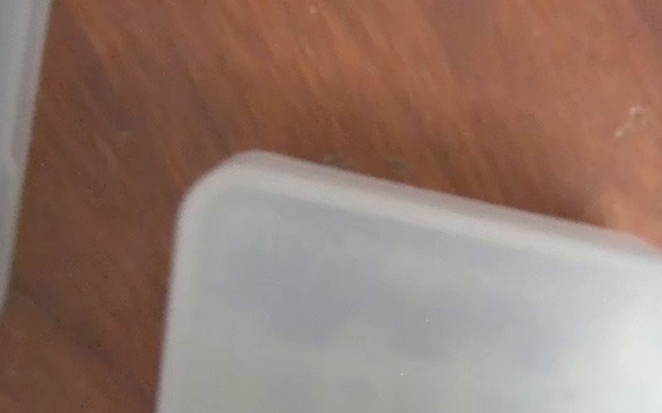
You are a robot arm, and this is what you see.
The range from the camera to the spot at pixel <14, 296> is 9.5 cm.
The segment joining the spot at pixel <430, 132> and the spot at pixel <576, 46> has a length of 2.6 cm.
The distance from the camera to the spot at pixel <3, 231> is 9.2 cm.
The distance between the camera and the spot at pixel <457, 62> comes out to 9.1 cm.
The 3D distance between the spot at pixel <3, 231> and the spot at pixel <14, 296> comes to 1.0 cm.
The estimated depth of the spot at pixel <73, 239> from the camera is 9.4 cm.
The photo places the spot at pixel <576, 46> at a depth of 9.1 cm.
